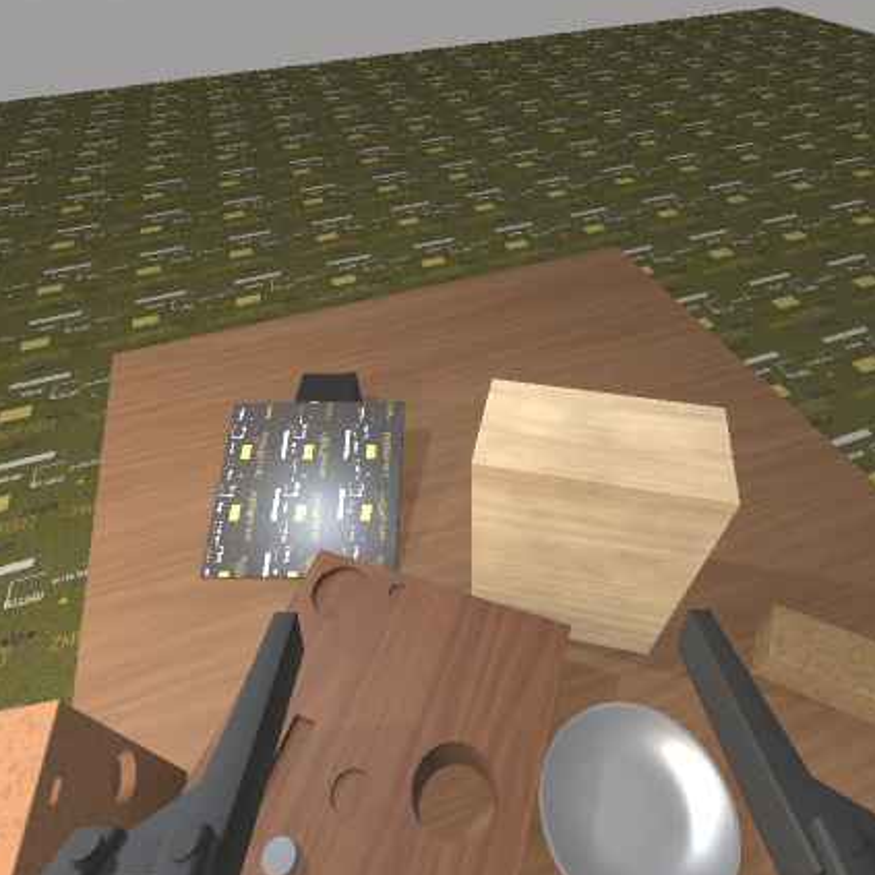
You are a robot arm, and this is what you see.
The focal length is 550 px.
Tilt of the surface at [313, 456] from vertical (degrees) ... 73
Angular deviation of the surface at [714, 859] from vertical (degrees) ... 48
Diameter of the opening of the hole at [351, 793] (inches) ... 1.0
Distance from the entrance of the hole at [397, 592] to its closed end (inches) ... 0.2
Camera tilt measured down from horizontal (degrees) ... 48
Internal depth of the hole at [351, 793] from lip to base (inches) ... 0.2
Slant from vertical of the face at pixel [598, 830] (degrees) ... 90
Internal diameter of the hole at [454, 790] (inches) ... 2.1
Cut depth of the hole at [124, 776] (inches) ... 0.3
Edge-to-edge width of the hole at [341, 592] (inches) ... 1.8
